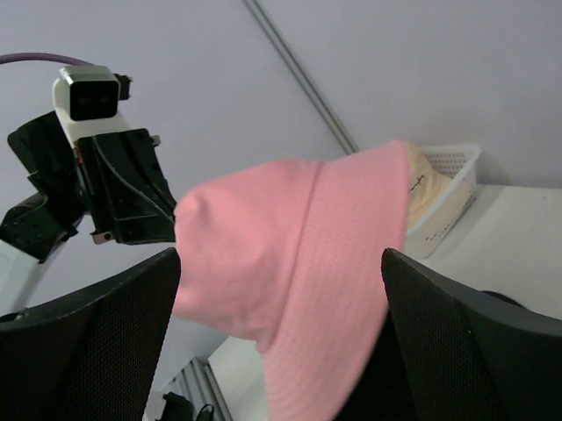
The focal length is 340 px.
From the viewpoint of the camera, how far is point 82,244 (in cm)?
77.1

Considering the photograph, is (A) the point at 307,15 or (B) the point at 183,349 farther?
(B) the point at 183,349

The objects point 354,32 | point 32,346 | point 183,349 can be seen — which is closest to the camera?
point 32,346

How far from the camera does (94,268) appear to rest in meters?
0.788

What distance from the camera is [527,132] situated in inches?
22.65

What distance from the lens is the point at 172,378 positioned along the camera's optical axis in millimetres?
907

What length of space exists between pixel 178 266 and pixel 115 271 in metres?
0.758

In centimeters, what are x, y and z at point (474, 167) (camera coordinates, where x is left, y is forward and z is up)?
(-36.5, 65.6, 8.7)

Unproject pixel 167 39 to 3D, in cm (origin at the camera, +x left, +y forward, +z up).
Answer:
(27.4, 79.1, 40.3)

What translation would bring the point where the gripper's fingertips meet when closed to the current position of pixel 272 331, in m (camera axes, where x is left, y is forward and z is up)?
(0.008, 0.096, -0.068)

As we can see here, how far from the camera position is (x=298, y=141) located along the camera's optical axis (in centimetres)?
95.9

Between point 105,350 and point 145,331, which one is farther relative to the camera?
point 145,331

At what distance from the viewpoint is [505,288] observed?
0.520 m

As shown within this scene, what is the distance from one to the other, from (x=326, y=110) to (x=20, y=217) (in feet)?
2.539

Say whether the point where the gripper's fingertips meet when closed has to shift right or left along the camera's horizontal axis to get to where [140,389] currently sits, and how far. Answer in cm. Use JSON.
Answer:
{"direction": "left", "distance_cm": 4.5}

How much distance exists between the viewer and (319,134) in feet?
3.225

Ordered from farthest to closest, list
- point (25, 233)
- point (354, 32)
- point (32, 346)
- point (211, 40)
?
point (211, 40)
point (354, 32)
point (25, 233)
point (32, 346)

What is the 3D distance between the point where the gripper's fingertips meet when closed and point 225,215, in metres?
0.114

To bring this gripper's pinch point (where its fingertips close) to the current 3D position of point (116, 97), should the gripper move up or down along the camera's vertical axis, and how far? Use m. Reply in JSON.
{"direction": "up", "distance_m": 0.123}

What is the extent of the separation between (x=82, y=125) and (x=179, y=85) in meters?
0.566

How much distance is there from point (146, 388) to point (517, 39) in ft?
2.010

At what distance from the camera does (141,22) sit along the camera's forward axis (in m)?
0.765

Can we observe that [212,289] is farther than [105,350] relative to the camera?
Yes

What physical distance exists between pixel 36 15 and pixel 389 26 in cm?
70.2

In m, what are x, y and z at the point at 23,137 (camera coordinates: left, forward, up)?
(0.266, 0.345, 0.077)

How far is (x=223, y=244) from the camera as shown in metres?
0.248

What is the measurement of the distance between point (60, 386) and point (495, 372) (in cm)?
9.0
